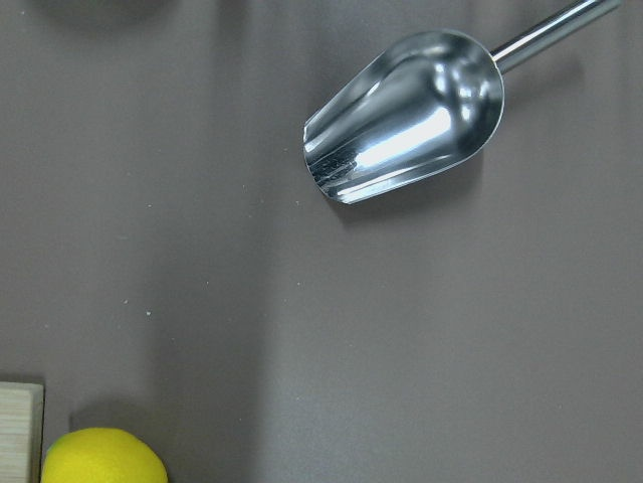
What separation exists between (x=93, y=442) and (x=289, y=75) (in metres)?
0.299

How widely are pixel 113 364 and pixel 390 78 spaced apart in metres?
0.299

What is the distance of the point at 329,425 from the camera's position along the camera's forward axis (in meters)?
0.353

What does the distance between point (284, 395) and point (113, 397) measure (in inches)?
5.21

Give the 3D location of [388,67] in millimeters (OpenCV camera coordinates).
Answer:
(47, -123, 332)

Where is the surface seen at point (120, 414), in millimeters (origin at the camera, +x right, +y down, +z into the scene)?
(-156, 134, 356)

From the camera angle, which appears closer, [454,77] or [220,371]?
[454,77]

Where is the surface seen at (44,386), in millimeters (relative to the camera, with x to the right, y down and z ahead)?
(-215, 113, 358)

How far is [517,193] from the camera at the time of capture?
0.356 meters

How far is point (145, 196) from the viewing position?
14.22 inches

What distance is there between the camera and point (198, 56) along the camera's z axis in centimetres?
36.4

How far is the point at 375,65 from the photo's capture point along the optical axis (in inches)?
13.04

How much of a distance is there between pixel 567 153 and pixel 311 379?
26.1 centimetres

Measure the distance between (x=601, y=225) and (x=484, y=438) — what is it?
0.603 ft

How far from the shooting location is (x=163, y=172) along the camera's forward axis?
0.361 metres

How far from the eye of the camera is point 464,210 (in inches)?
14.02

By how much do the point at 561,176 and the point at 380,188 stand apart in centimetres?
14.2

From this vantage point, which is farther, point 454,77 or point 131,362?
point 131,362

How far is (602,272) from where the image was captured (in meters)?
0.353

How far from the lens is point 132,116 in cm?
36.3
